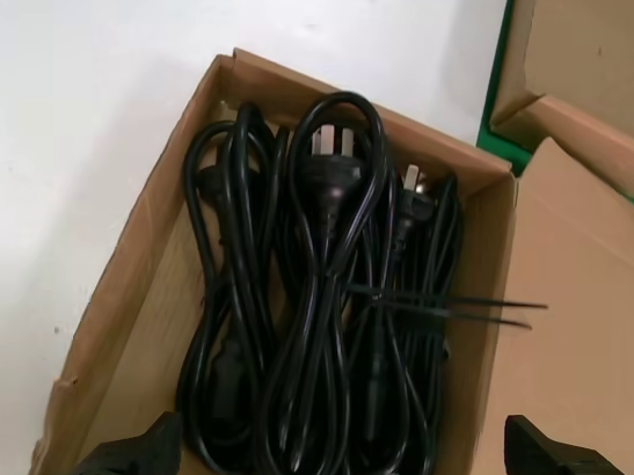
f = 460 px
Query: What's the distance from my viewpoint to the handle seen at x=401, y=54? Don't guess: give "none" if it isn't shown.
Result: none
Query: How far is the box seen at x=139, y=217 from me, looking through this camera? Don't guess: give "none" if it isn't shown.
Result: 8.5 inches
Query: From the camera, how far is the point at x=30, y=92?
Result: 10.4 inches
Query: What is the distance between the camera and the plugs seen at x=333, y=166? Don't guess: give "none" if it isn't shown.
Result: 8.7 inches
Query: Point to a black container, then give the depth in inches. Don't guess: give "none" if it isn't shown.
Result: none
